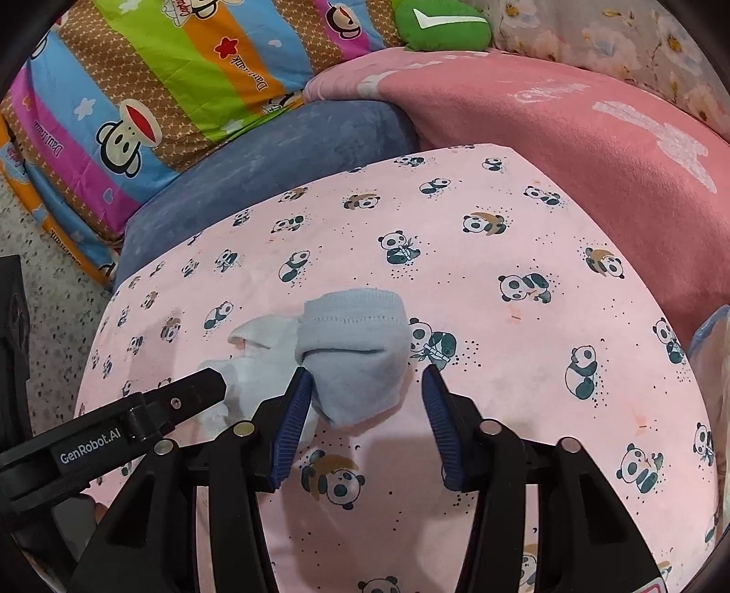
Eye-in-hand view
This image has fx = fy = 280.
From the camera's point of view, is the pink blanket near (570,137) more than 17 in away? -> no
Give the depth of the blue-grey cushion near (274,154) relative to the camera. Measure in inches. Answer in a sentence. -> I'd say 18.4 in.
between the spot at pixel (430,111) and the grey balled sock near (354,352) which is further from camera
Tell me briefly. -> Farther: the spot at pixel (430,111)
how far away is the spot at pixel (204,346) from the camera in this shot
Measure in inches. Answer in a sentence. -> The spot at pixel (204,346) sits about 7.9 in away.
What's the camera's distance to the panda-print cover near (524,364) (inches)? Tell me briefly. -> 5.3 in.
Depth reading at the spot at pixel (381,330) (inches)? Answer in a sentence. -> It's roughly 4.6 in from the lens.
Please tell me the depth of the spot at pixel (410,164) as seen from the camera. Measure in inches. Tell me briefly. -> Roughly 11.1 in.
